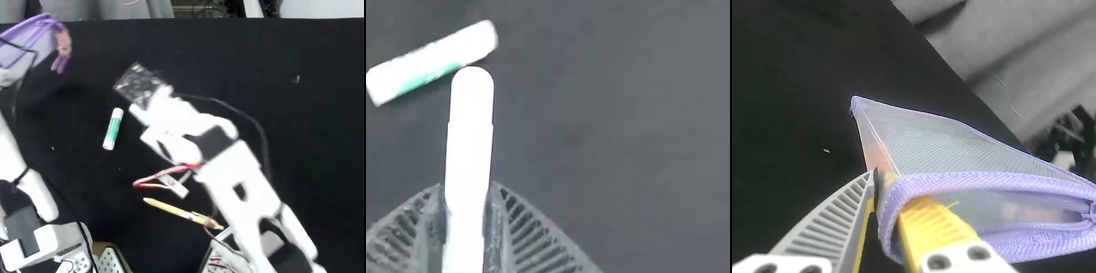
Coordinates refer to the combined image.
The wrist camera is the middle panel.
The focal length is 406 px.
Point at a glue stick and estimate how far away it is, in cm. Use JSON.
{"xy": [432, 63], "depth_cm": 27.1}
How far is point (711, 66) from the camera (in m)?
0.31
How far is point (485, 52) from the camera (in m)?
0.28
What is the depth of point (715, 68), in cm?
31.0
